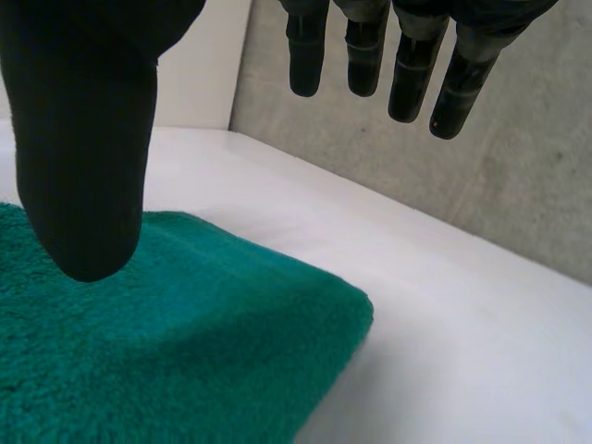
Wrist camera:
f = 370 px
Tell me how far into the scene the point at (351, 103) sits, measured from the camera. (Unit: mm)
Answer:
Looks like 696 mm.
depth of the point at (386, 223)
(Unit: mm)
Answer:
Roughly 548 mm from the viewpoint.
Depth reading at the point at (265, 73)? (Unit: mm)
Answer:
Close to 823 mm.
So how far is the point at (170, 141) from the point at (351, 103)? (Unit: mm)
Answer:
Just about 348 mm.
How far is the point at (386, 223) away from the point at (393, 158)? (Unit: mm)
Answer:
~164 mm
